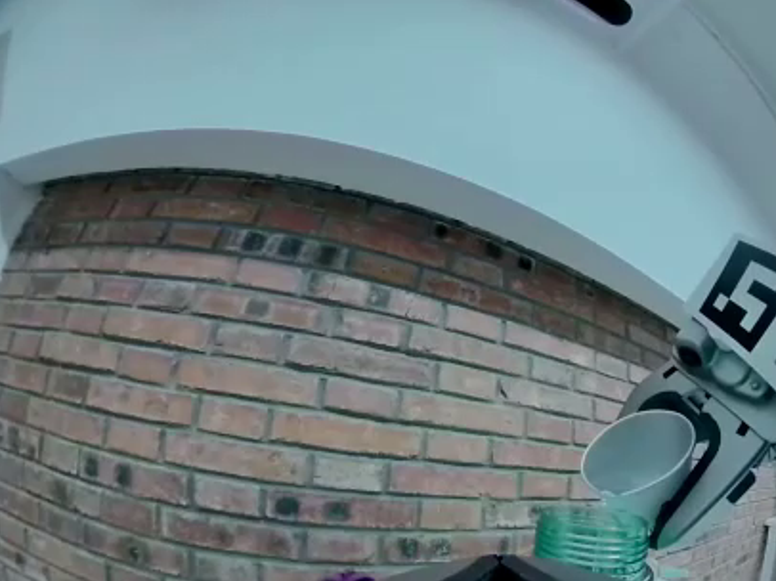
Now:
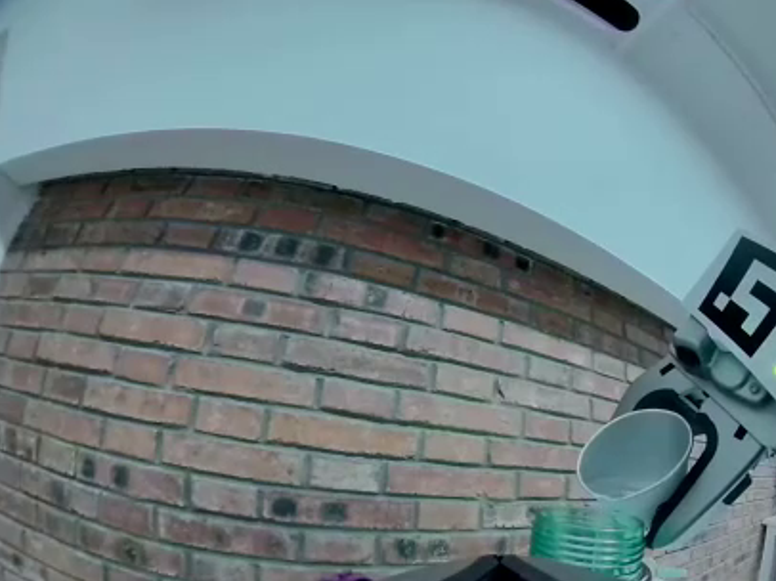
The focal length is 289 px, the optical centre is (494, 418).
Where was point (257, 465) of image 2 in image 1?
[260, 464]
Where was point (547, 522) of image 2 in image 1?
[551, 522]
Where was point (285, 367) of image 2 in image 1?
[289, 367]
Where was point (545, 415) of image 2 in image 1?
[548, 415]
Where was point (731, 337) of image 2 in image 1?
[731, 335]
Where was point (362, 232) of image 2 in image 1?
[365, 232]
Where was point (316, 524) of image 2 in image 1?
[319, 523]
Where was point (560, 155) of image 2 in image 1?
[563, 156]
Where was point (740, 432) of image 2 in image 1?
[742, 429]
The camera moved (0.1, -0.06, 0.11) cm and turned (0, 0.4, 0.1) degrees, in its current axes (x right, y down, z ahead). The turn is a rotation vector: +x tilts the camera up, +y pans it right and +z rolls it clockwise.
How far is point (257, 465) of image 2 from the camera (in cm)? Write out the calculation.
Match in image 1: (260, 464)
Lens distortion: too large to triangulate
Depth by eye ≈ 35.2 cm
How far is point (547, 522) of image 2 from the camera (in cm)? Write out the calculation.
Match in image 1: (551, 522)
Lens distortion: small
Without the rotation = (551, 522) rotated by (0, -0.4, -0.1) degrees = (549, 522)
Disparity in x = 549 − 547 = 2 px, too small to triangulate
Depth by eye ≈ 14.8 cm
